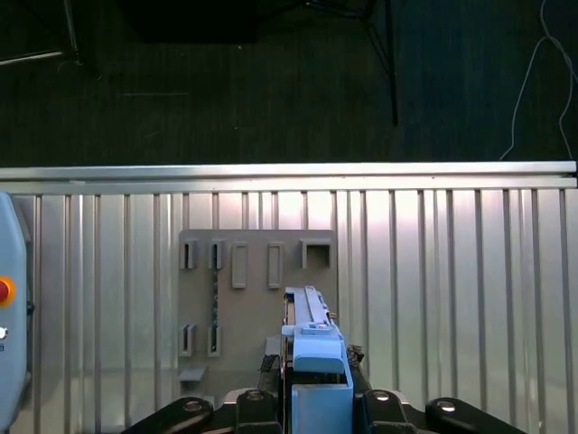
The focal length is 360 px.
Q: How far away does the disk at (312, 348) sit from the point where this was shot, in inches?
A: 5.2 inches
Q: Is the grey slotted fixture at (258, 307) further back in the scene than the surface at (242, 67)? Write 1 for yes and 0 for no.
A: 0
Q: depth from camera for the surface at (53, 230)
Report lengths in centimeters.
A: 47.3 centimeters
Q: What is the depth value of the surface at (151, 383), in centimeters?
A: 46.9 centimeters
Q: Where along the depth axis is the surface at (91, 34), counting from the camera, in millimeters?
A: 1288 millimeters
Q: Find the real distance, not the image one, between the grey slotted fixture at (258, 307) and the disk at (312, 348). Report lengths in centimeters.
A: 34.5 centimeters
